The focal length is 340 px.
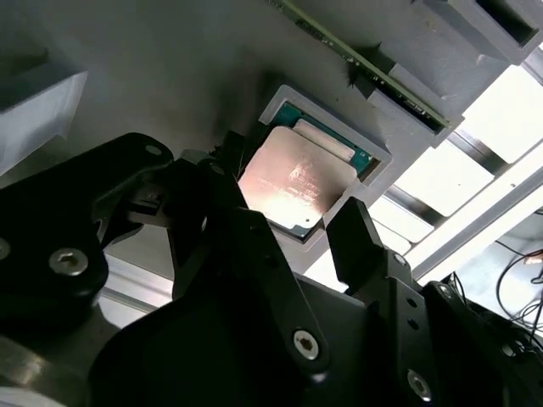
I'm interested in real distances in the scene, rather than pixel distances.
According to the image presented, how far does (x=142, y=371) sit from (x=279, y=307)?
0.03 meters

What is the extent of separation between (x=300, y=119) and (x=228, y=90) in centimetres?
3.3

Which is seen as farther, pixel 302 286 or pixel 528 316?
pixel 528 316

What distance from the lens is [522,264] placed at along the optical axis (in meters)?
1.17

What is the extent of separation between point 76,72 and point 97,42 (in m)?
0.01

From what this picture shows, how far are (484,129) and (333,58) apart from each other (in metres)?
0.08

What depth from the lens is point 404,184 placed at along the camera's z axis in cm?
17.3

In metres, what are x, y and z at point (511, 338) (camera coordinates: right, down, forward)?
(1.115, 0.633, 1.538)

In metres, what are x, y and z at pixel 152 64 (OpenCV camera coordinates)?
(-0.047, -0.055, 0.133)

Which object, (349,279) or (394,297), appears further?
(349,279)

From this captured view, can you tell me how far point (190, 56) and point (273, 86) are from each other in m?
0.04

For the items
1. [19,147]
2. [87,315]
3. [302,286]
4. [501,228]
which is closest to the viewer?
[87,315]

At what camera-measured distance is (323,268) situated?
0.21 metres

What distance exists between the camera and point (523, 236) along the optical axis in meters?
1.10

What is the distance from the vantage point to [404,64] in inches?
5.19

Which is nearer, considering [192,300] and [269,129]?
[192,300]

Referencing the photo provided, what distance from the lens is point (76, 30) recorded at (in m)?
0.13

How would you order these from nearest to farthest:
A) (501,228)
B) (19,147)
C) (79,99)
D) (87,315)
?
(87,315) < (19,147) < (79,99) < (501,228)

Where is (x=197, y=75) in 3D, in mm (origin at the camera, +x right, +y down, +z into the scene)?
(-29, -51, 135)

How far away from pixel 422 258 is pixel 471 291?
4.234 ft

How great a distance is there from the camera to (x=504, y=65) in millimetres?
133

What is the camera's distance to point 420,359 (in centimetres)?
7.2

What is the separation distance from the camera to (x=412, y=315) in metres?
0.09
